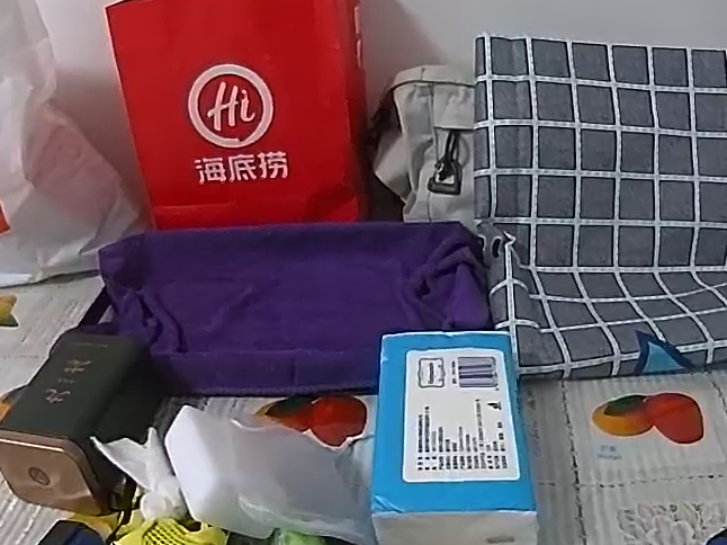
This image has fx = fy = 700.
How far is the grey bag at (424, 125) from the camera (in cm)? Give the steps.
Real size ≈ 15.1 cm
Edge pixels: (424, 66), (424, 221)
Apparent size = 221 − 66 = 155 px
Depth = focal length × real size / apparent size = 700 × 15.1 / 155 = 68.2 cm
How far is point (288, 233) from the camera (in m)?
0.668
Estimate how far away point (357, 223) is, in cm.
66.7
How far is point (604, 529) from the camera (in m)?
0.401
